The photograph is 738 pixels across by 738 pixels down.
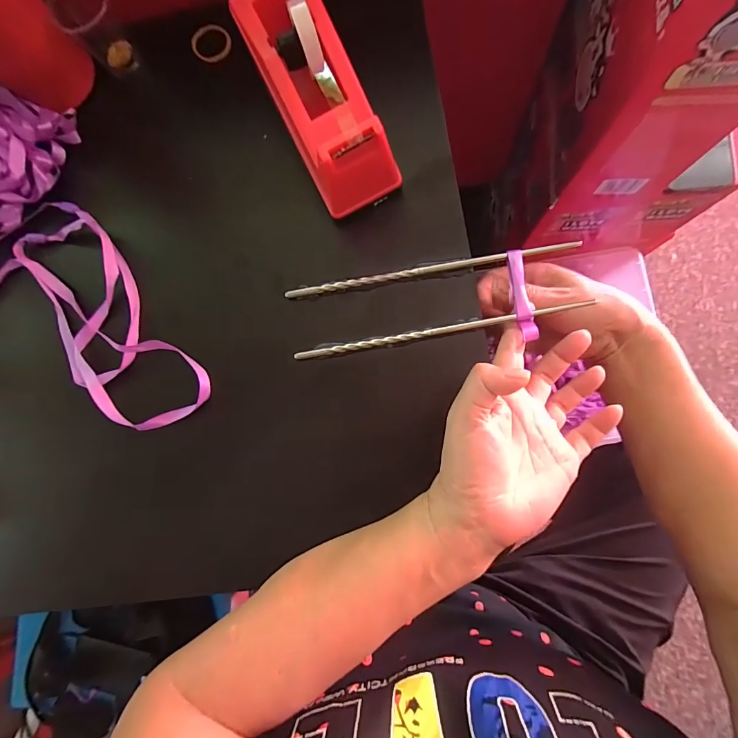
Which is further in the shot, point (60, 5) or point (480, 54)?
point (480, 54)

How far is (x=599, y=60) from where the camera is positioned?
35.0 cm

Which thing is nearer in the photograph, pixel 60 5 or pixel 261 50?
pixel 261 50

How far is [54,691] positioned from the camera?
0.637 meters

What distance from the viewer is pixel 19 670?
0.667 metres

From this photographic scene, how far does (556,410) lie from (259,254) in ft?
1.198

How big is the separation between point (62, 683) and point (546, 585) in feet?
2.547

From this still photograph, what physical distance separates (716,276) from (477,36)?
968mm

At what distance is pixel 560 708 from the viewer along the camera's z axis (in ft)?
0.733

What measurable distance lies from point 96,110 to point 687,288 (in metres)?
1.264

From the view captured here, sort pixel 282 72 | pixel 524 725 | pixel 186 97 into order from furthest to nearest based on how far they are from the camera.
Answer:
pixel 186 97 > pixel 282 72 > pixel 524 725

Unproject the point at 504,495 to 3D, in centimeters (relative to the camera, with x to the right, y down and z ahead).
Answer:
(8.1, 7.6, 23.4)

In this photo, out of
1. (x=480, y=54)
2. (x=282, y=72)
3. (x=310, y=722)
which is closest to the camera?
(x=310, y=722)

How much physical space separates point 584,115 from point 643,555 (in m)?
0.487

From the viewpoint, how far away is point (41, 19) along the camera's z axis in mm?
310

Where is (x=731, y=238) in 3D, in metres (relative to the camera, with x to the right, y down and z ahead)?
(0.950, -0.343, 1.021)

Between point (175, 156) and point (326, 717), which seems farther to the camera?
point (175, 156)

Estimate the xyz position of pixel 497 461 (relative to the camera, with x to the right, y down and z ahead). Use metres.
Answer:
(0.075, 0.054, 0.229)

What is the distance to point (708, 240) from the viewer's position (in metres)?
1.024

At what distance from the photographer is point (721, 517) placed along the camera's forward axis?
0.865 ft

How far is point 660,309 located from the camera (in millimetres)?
1025

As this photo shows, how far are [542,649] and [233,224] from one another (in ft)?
1.645

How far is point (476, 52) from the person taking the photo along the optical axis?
0.474 metres
